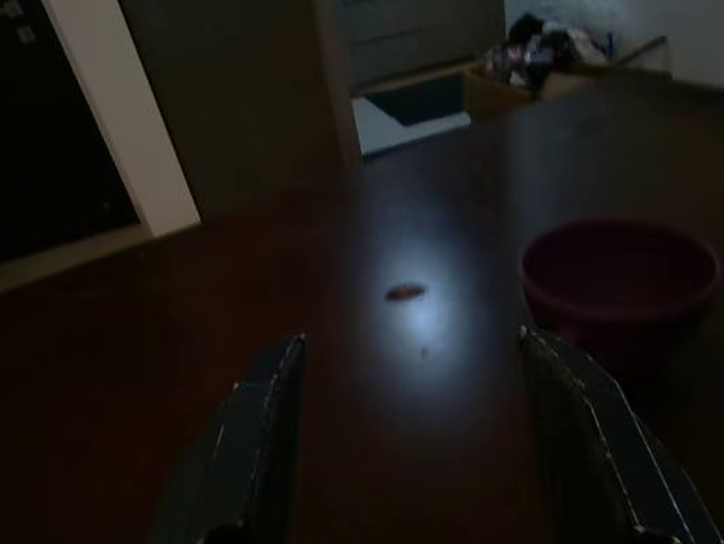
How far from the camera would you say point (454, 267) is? ~0.423 meters
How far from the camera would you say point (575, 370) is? ~0.089 meters
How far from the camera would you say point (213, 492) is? ~0.069 meters
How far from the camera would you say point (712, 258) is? ~0.274 meters
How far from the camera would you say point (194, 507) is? ~0.068 meters
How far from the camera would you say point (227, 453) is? ~0.075 meters
